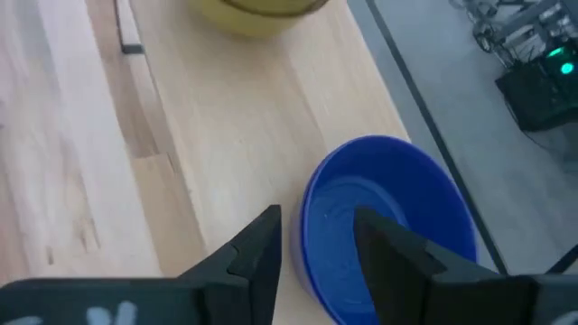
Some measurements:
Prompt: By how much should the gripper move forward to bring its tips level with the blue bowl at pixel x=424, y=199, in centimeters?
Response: 8.9cm

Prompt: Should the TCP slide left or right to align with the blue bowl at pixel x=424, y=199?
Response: right

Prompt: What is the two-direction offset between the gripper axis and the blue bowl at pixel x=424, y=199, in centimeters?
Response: 8.4cm to the right, 4.0cm down

